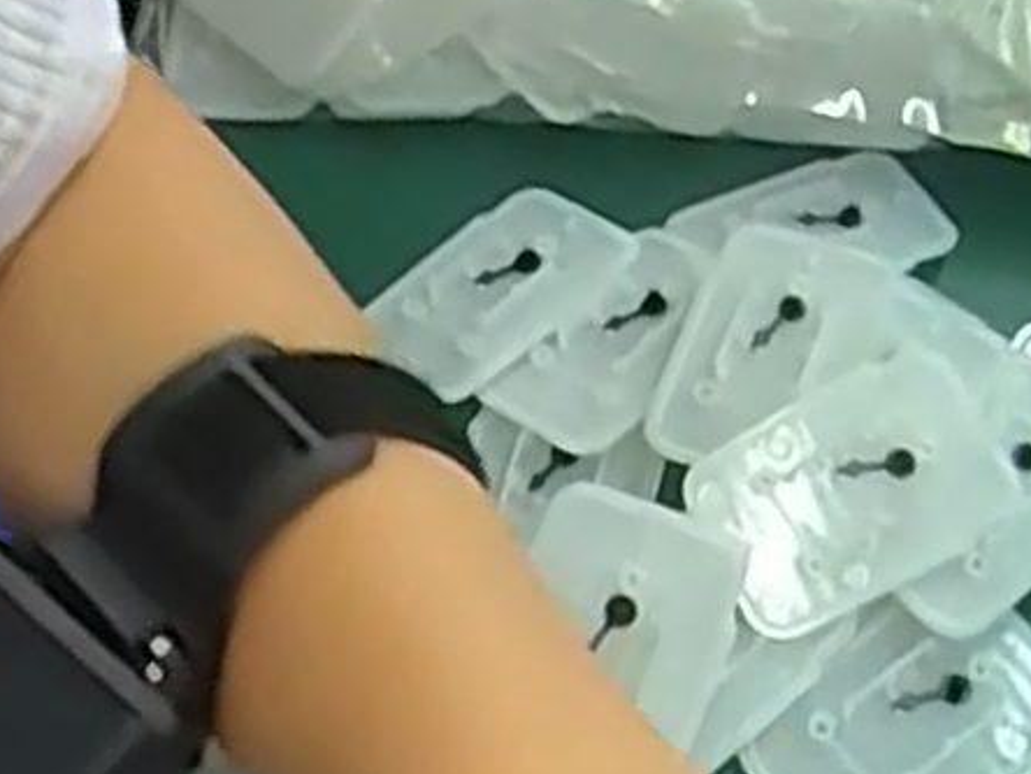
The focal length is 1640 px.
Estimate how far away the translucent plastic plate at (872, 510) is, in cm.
35.7
